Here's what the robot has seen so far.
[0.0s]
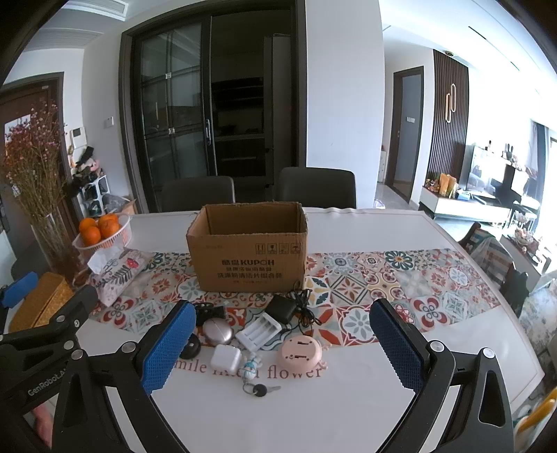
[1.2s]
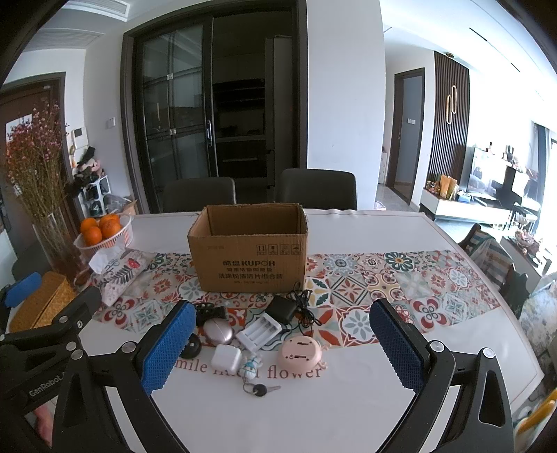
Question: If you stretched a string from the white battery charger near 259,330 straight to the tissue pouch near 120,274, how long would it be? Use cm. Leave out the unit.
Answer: 38.5

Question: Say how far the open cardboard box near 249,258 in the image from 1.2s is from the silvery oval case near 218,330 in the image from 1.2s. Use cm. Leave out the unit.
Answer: 14.8

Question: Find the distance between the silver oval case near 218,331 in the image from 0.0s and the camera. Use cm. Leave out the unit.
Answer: 34.3

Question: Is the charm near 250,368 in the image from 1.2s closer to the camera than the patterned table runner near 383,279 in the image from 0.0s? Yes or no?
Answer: Yes

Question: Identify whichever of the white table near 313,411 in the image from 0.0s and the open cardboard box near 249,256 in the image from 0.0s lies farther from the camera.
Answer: open cardboard box

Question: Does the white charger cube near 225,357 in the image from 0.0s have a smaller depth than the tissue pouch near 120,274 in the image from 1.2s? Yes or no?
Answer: Yes

